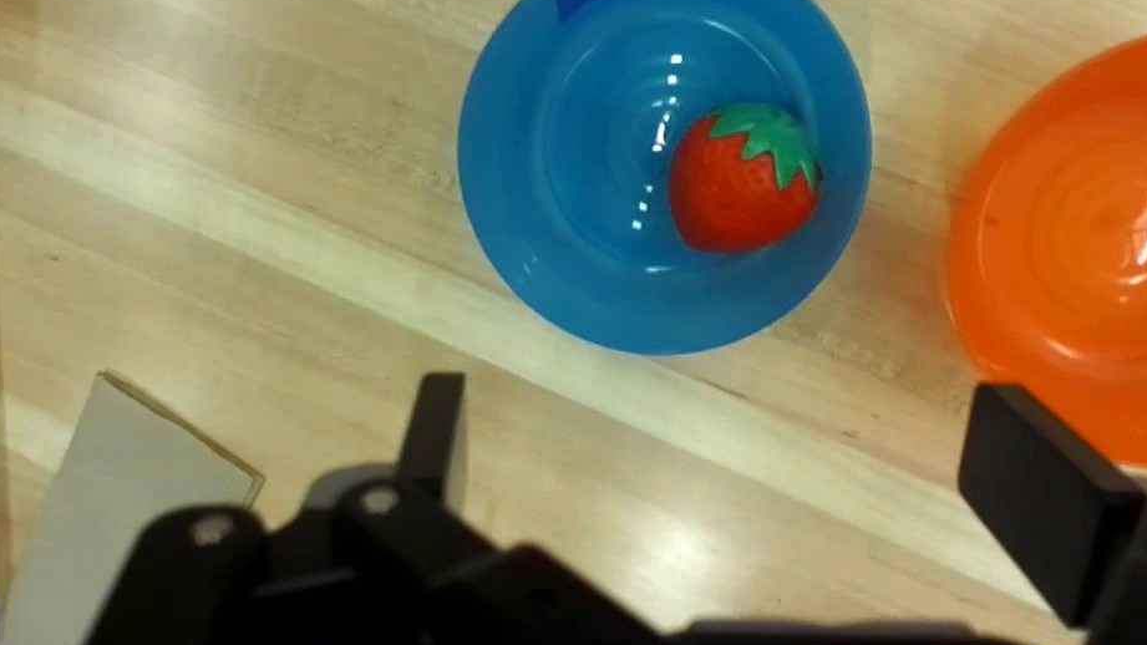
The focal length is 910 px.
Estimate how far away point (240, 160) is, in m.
0.345
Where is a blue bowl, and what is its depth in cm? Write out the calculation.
Position in the image: (602, 172)
Endpoints: (457, 147), (871, 147)
Apparent size = 871 - 457 = 414 px
Real size ~ 13.0 cm
Distance from the camera = focal length * real size / apparent size = 910 * 13.0 / 414 = 28.6 cm
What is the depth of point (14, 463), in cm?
41.0
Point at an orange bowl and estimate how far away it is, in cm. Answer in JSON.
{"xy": [1137, 223], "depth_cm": 28.3}
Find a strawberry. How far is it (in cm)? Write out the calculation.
Position in the image: (731, 196)
Endpoints: (669, 178), (820, 178)
Apparent size = 820 - 669 = 151 px
Real size ~ 4.4 cm
Distance from the camera = focal length * real size / apparent size = 910 * 4.4 / 151 = 26.5 cm
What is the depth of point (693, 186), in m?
0.274
